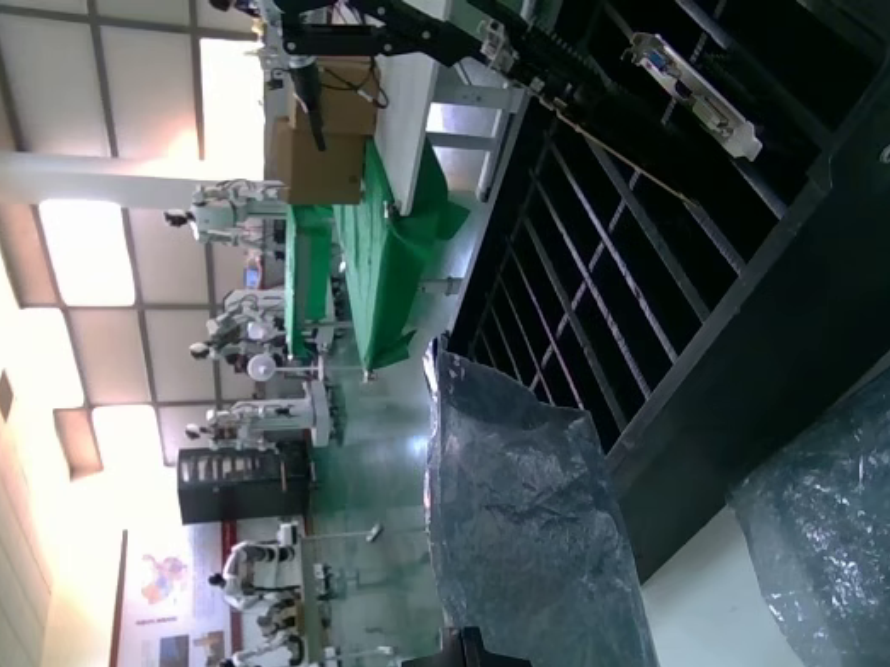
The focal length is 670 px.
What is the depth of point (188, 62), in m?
5.809
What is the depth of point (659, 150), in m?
0.417
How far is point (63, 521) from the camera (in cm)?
801.7
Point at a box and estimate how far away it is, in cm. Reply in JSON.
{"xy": [317, 177], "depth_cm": 193.8}
